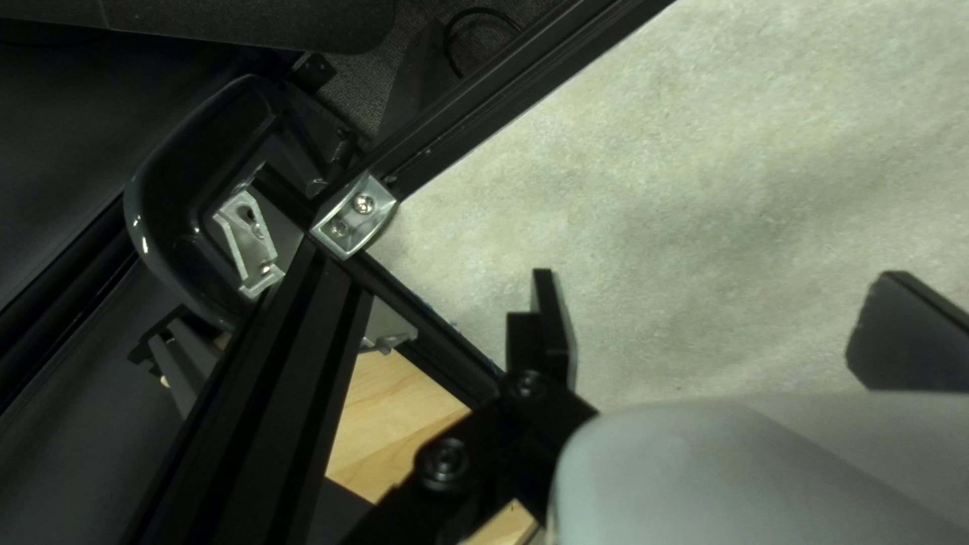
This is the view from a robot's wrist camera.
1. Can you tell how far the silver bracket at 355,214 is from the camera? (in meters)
That's 0.226m.
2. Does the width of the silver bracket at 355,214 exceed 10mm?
yes
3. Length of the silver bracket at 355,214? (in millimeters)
Somewhere around 34mm.
